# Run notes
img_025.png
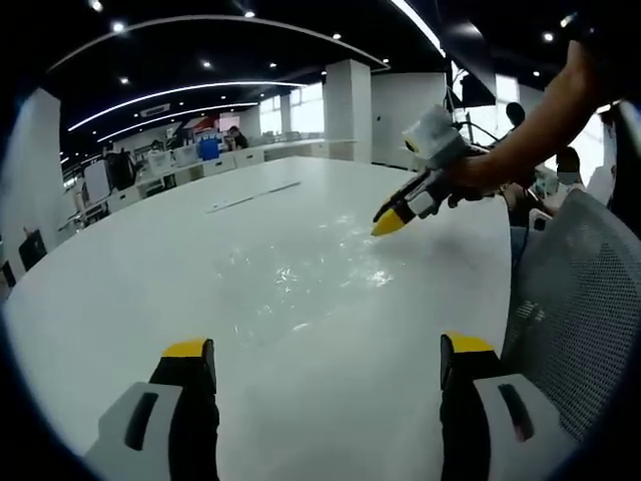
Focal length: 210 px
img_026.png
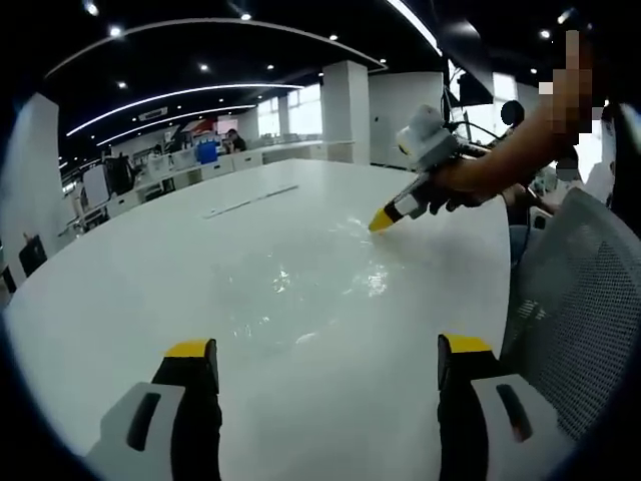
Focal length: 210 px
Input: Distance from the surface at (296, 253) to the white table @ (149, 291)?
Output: 0.24 metres
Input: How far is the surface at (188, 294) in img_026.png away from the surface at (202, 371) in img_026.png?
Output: 0.21 metres
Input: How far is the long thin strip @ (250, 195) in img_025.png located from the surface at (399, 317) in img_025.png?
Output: 0.50 metres
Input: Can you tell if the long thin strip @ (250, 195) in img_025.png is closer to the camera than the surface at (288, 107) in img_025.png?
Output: yes
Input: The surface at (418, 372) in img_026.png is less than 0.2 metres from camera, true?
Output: yes
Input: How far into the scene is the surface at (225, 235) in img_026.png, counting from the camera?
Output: 0.37 metres
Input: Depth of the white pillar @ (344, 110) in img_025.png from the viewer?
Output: 3.58 metres
